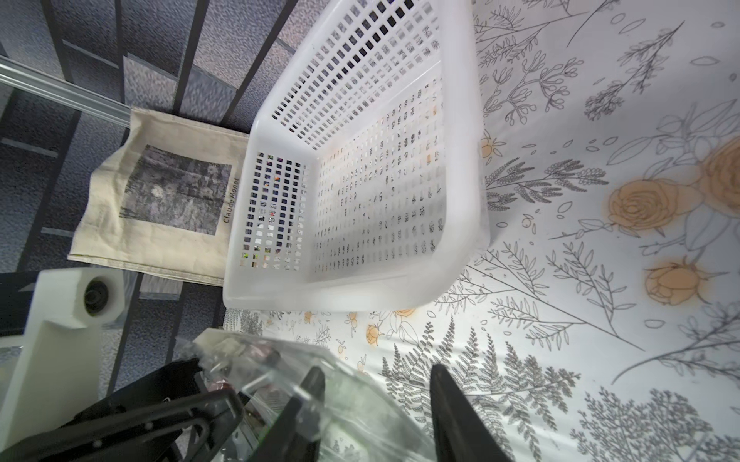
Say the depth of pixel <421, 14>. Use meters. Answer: roughly 0.239 meters
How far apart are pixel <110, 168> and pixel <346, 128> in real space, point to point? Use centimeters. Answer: roughly 49.0 centimeters
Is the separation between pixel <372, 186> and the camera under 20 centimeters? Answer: no
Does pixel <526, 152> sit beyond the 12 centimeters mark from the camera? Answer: yes
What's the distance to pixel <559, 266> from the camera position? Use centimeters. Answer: roughly 16.1 centimeters
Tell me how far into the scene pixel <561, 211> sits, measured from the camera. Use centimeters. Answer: roughly 16.6 centimeters
